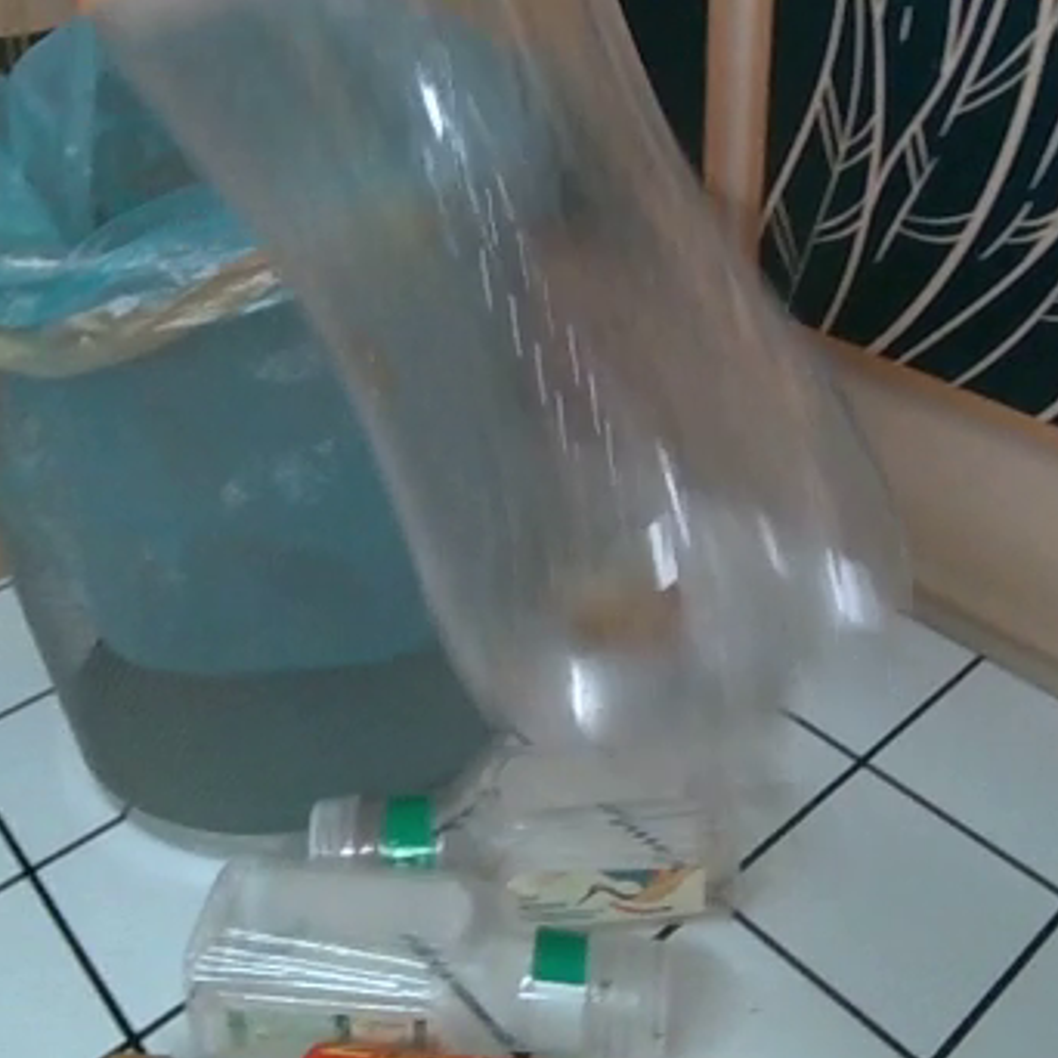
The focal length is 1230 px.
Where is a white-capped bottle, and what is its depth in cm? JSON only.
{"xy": [310, 951], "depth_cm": 42.1}
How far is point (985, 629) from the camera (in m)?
0.62
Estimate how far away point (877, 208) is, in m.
0.61
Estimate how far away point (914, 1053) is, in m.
0.43
